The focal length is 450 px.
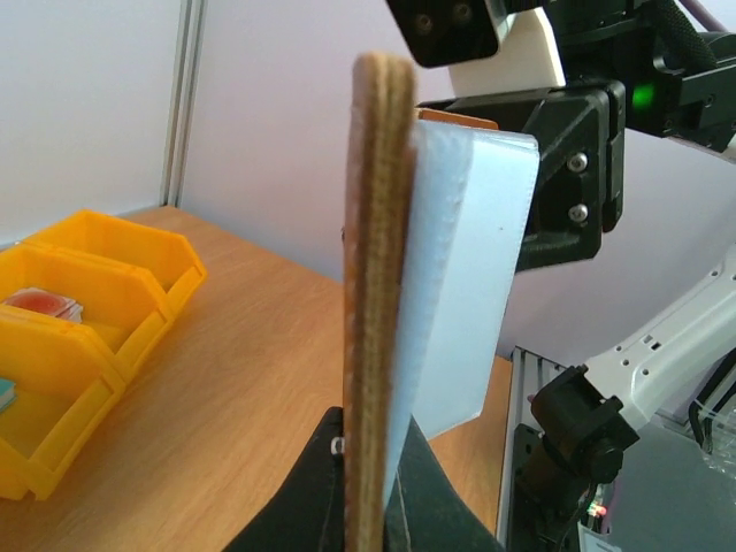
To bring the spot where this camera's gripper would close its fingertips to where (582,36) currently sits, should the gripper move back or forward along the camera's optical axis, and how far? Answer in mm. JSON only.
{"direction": "forward", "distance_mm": 133}

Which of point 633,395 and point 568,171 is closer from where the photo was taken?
point 568,171

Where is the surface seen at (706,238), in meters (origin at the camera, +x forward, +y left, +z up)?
(0.626, -0.480, 0.048)

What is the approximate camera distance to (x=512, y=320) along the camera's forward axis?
76.4 centimetres

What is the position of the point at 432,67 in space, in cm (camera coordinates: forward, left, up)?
(19.6, -3.0, 9.0)

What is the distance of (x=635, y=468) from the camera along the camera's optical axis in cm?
58.0

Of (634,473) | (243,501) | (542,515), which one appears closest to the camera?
(243,501)

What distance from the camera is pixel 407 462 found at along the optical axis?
0.068 m

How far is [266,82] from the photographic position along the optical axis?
0.765 meters

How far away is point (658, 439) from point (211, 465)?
2.038 ft

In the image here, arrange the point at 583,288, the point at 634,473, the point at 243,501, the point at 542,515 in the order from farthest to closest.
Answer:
1. the point at 583,288
2. the point at 634,473
3. the point at 542,515
4. the point at 243,501

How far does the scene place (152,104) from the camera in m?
0.777

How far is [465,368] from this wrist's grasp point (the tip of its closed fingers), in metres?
0.066

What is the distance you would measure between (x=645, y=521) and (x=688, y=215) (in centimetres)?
40.3

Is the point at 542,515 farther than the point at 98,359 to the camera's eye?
Yes

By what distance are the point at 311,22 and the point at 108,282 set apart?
1.636 feet

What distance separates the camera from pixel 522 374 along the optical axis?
0.707 m

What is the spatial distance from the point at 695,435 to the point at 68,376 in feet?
2.733

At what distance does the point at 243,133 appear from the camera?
2.661 feet

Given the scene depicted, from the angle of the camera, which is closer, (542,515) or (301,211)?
(542,515)

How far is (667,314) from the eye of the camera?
0.417 metres

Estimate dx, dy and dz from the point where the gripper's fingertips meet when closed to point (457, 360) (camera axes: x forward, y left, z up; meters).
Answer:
(0.054, -0.030, 0.005)

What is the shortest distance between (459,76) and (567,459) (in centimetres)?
37.6

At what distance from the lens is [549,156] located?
15.7 centimetres

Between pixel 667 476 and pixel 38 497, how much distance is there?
693 mm

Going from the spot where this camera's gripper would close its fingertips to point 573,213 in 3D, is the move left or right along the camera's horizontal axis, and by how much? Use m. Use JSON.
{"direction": "right", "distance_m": 0.081}

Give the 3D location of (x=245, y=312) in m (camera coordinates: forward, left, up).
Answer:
(0.639, 0.169, -0.056)
